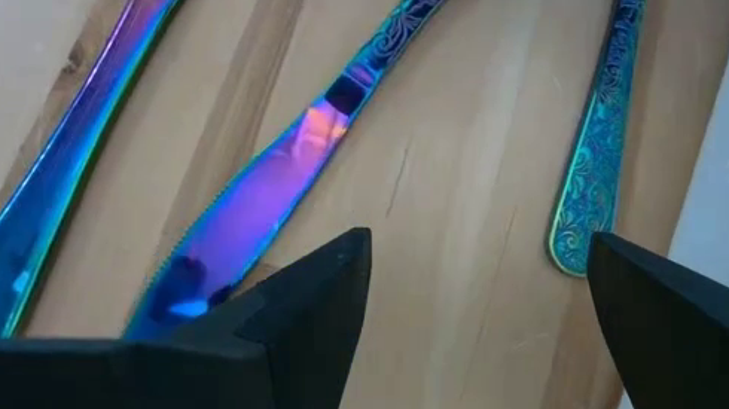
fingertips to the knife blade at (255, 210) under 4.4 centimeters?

no

